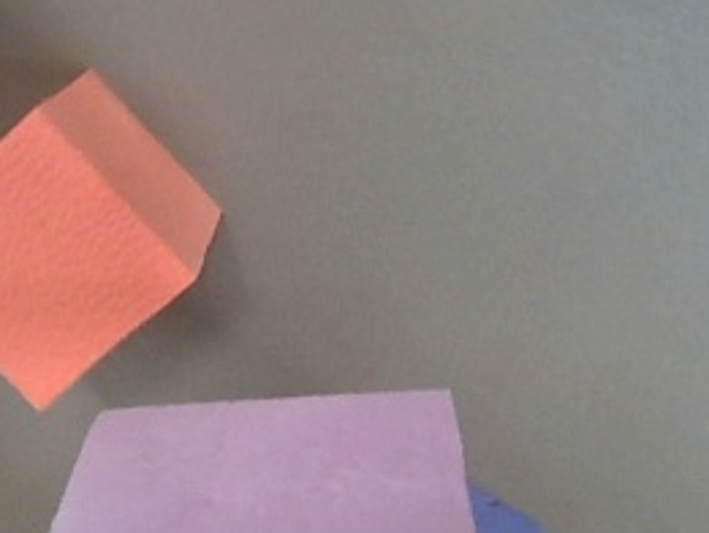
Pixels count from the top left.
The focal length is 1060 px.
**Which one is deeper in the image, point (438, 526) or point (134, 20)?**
point (134, 20)

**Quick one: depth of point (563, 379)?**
34.6 centimeters

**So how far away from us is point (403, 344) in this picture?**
34.2 centimeters

